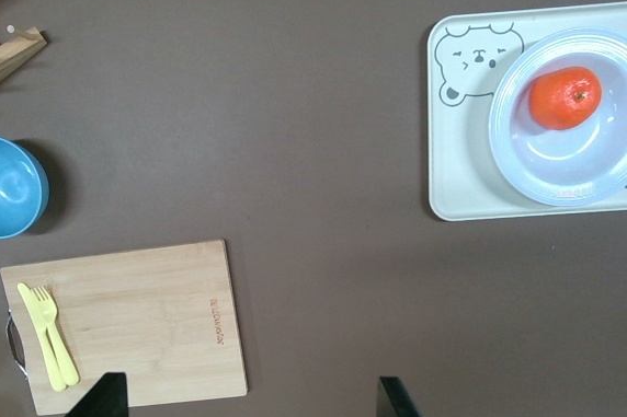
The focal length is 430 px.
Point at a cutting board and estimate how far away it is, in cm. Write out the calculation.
Position in the image: (148, 314)
Edges: (22, 343), (234, 317)
Apparent size = √((234 - 22)² + (343 - 317)²) = 214 px
True size ≈ 32.3 cm
Distance from the camera = focal length · true size / apparent size = 430 · 32.3 / 214 = 64.9 cm
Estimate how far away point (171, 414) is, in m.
0.657
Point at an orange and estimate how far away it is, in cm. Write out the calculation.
Position in the image: (565, 95)
Edges: (556, 71), (574, 126)
Apparent size = √((574 - 556)² + (126 - 71)²) = 58 px
True size ≈ 7.3 cm
Distance from the camera = focal length · true size / apparent size = 430 · 7.3 / 58 = 54.1 cm
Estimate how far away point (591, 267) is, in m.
0.598
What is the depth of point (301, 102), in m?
0.571
